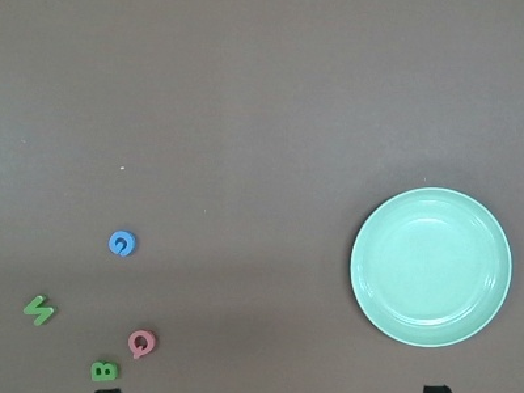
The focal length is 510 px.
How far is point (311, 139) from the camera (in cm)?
64.3
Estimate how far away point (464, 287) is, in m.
0.637
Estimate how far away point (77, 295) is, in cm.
65.8
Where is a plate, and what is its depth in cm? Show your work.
Pixel: (430, 258)
Opposite edges: (351, 267), (511, 267)
Size in pixels = 511 - 351 = 160 px
True size ≈ 19.6 cm
Distance from the camera = focal length * true size / size in pixels = 510 * 19.6 / 160 = 62.5 cm
